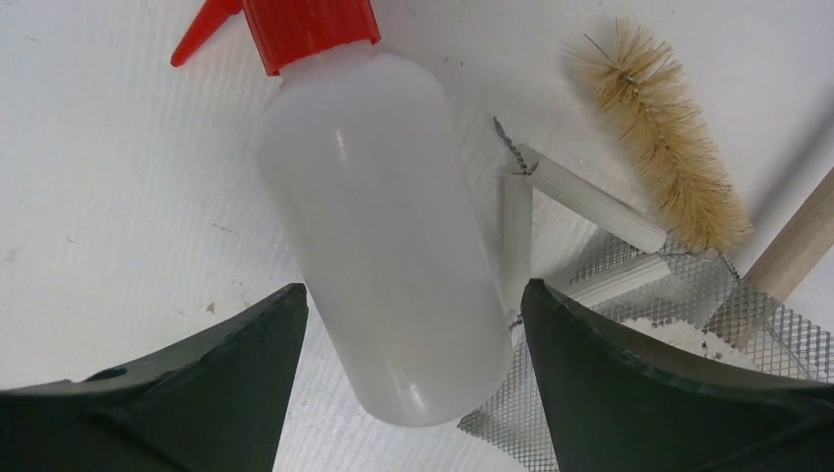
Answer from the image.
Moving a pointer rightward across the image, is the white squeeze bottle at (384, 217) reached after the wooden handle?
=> no
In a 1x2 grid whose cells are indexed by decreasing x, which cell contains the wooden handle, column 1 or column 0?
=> column 0
